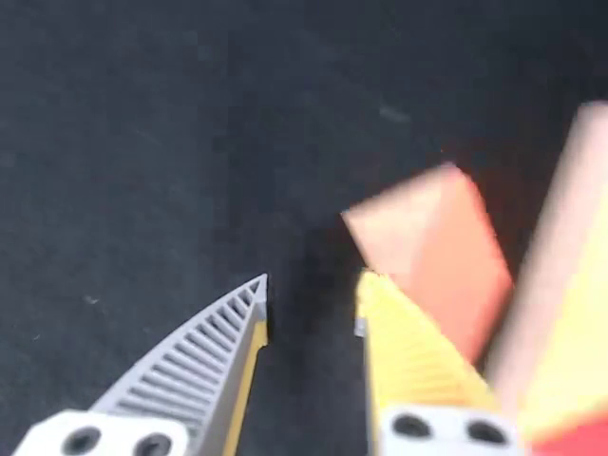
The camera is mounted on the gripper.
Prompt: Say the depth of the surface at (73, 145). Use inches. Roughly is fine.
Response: 6in

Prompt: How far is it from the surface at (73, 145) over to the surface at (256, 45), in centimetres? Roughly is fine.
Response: 7cm

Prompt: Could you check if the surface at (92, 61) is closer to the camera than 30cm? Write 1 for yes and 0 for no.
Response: 1

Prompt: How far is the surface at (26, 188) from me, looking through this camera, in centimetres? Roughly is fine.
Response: 14cm

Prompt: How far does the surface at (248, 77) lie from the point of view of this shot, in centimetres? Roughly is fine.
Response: 14cm

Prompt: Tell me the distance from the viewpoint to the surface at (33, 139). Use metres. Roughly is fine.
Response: 0.14m

